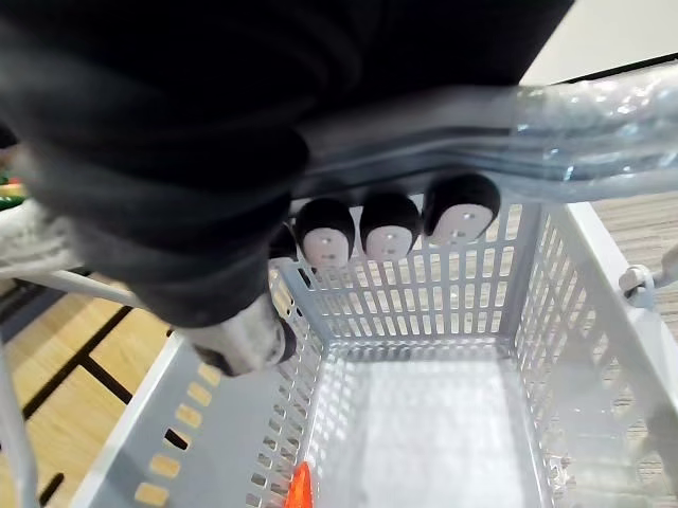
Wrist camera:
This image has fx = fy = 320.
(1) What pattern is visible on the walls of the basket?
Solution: The walls have a grid of regularly spaced openings.
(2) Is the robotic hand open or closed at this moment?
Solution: Closed around an object
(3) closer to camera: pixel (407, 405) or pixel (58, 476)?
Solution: Pixel (407, 405) sits closer.
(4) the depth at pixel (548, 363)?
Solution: Approximately 225 mm.
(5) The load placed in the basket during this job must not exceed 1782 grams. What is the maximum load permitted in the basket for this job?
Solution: The maximum permitted load is 1782 grams.
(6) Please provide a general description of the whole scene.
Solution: A robotic hand with black fingers and pale fingertips is positioned over a light grey plastic basket, gripping a shiny, transparent item. The basket is mostly empty, apart from a bright orange object partly visible near the lower edge of the view. A yellowish surface with dark lines can be seen to the left.
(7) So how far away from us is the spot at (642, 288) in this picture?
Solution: Around 119 mm.
